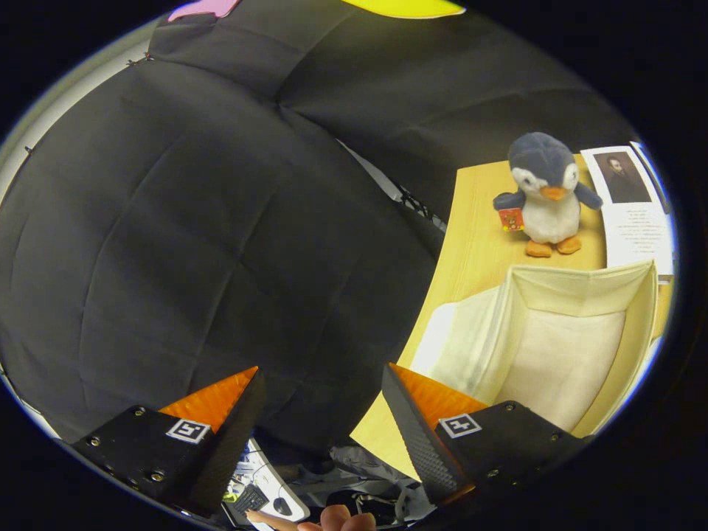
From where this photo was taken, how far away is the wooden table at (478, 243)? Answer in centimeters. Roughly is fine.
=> 44 cm.
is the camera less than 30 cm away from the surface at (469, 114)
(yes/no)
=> No.
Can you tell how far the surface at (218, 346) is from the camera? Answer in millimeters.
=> 536 mm.
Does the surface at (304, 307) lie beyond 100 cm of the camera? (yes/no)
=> No.
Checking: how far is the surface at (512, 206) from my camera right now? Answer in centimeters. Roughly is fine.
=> 30 cm.
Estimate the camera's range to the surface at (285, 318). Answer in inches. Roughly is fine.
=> 27 in.
